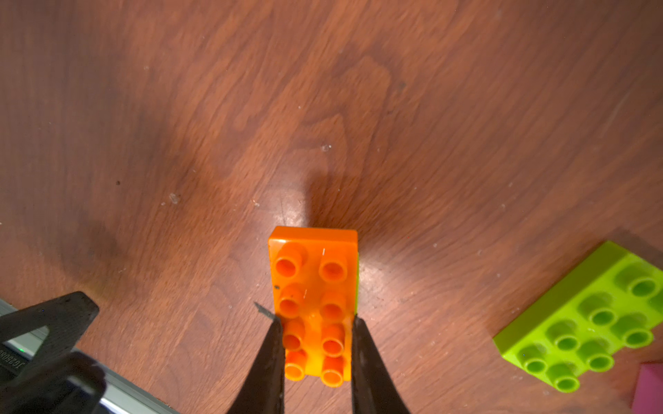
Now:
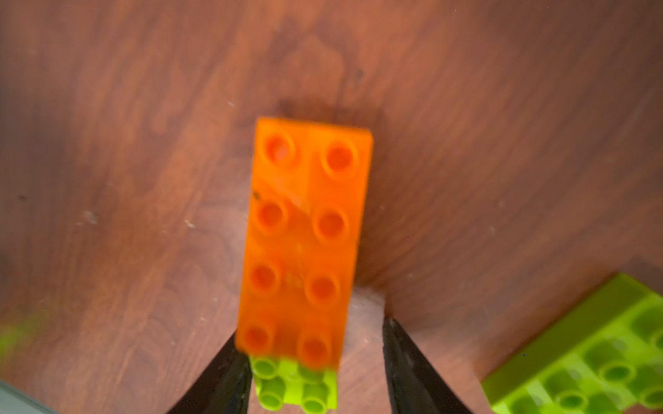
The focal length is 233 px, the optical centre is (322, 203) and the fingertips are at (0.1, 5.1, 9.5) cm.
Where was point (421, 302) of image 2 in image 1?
[444, 267]
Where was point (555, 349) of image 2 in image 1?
[554, 304]
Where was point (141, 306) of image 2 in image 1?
[206, 274]
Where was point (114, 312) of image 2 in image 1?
[182, 280]
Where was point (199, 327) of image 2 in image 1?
[254, 292]
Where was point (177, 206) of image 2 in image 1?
[247, 188]
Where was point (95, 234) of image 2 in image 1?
[175, 212]
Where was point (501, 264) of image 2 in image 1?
[512, 233]
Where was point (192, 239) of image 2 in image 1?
[256, 216]
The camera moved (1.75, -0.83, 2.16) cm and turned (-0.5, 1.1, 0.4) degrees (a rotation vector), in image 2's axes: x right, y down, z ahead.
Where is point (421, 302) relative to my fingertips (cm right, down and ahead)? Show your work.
Same point in image 1: (444, 267)
Lens distortion: small
Without the rotation = (444, 267) rotated by (0.5, -1.1, -0.4) degrees = (439, 263)
Shift in y = 263 − 302 = -39 px
Pixels from centre = 263 − 203 = 60 px
Depth = (focal length × move down − pixels from centre × move ahead) / shift = (233 × (-0.83) − 60 × 2.16) / (-39) = (-193.39 − 129.6) / (-39) = -322.99 / (-39) = 8.3 cm
Right of the camera ≈ 3.5 cm
Down from the camera ≈ 3.3 cm
Offset = (right, down, depth) − fingertips = (3.5, 3.3, 8.3) − (0.1, 5.1, 9.5) = (3.4, -1.8, -1.2) cm
Between the fingers? no
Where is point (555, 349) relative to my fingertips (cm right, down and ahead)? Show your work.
Same point in image 1: (554, 304)
Lens distortion: small
Without the rotation = (554, 304) rotated by (0.5, -1.1, -0.4) degrees = (545, 298)
Shift in y = 298 − 349 = -51 px
Pixels from centre = 298 − 203 = 95 px
Depth = (focal length × move down − pixels from centre × move ahead) / shift = (233 × (-0.83) − 95 × 2.16) / (-51) = (-193.39 − 205.2) / (-51) = -398.59 / (-51) = 7.8 cm
Right of the camera ≈ 7.8 cm
Down from the camera ≈ 4.6 cm
Offset = (right, down, depth) − fingertips = (7.8, 4.6, 7.8) − (0.1, 5.1, 9.5) = (7.7, -0.5, -1.7) cm
Between the fingers? no
